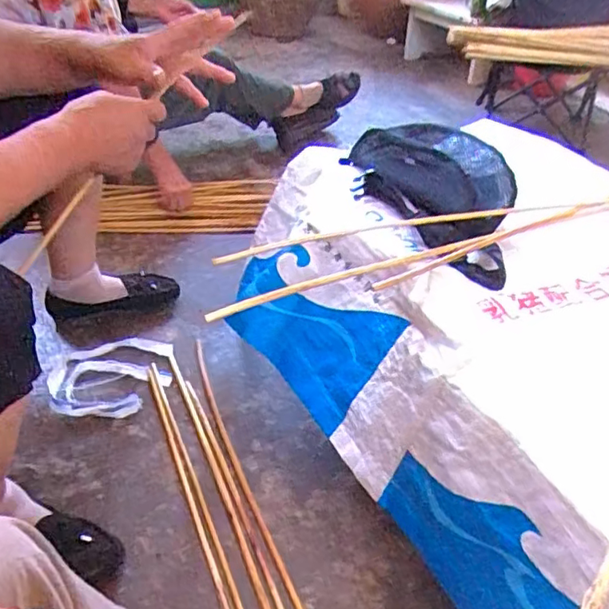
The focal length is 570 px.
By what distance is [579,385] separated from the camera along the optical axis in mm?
543

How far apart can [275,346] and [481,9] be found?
127.5 cm

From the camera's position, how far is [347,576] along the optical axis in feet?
2.332

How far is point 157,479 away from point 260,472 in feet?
0.477

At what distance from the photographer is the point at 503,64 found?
1470 mm

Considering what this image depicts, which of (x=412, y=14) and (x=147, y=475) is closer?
(x=147, y=475)

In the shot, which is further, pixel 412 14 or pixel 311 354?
pixel 412 14

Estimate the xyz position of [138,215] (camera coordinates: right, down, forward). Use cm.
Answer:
(-38.1, -20.5, 131.3)

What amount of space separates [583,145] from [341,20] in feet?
3.600

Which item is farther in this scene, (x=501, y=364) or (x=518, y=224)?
(x=518, y=224)

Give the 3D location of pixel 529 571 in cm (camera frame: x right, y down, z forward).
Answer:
(19.7, 23.3, 50.0)

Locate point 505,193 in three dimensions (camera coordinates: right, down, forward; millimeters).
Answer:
(264, -145, 750)

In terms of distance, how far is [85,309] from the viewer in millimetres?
1046

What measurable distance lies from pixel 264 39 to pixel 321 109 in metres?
0.764

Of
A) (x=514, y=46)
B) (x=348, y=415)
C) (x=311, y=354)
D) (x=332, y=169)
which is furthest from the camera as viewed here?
(x=514, y=46)

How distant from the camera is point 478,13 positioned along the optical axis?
158.6 cm

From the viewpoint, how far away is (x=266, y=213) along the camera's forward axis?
100.6cm

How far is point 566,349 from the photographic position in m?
0.579

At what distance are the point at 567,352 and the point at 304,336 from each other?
0.330 m

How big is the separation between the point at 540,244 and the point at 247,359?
0.520m

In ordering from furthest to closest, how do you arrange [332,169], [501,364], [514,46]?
[514,46] > [332,169] > [501,364]

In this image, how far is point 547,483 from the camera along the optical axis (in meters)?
0.478

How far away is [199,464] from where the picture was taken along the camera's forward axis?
853 mm
